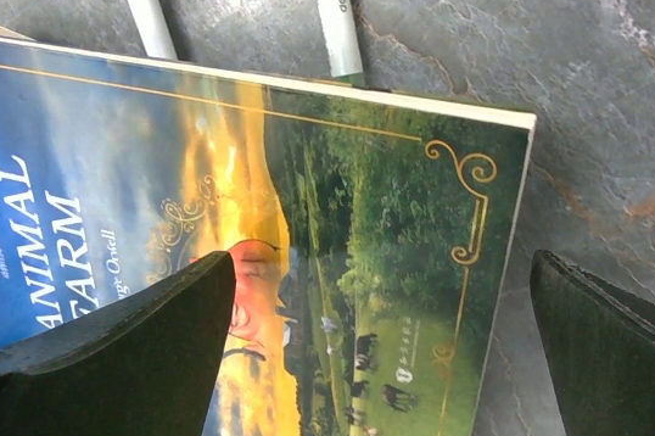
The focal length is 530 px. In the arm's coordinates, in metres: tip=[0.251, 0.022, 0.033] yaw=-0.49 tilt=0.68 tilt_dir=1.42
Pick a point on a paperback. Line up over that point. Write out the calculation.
Paperback: pixel (362, 213)
Going straight down, the gripper lands at: (381, 261)
Error right in the picture ~ -0.002 m
Error up in the picture ~ 0.017 m
Picture right, in the arm's axes = (cos(yaw), sin(yaw)) = (cos(-0.49), sin(-0.49)) = (0.882, -0.471)
Picture up, in the arm's axes = (-sin(yaw), cos(yaw)) = (0.471, 0.882)
Move = error right * picture right + error up * picture up = -0.002 * (0.882, -0.471) + 0.017 * (0.471, 0.882) = (0.006, 0.016) m
Goal = tip + move = (0.251, 0.022) + (0.006, 0.016) = (0.257, 0.038) m
Length of the move = sqrt(0.006**2 + 0.016**2) = 0.017 m
Lined up already (within 0.02 m)? 0.017 < 0.02, so yes
